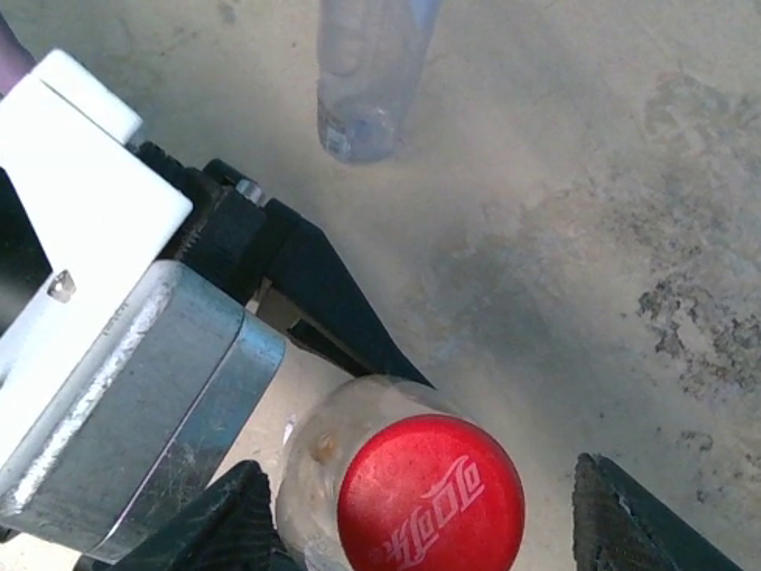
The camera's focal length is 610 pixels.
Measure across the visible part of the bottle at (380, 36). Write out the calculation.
True size ≈ 5.0 cm
Endpoints: (320, 33), (428, 39)
Apparent size = √((428 - 320)² + (39 - 33)²) = 108 px
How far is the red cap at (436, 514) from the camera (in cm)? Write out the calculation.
True size ≈ 3.0 cm
Endpoints: (338, 514), (523, 514)
Apparent size = 523 - 338 = 185 px
Distance = focal length × true size / apparent size = 610 × 3.0 / 185 = 9.9 cm
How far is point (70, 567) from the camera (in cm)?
29.7
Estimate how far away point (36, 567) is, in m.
0.294
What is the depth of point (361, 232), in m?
0.369
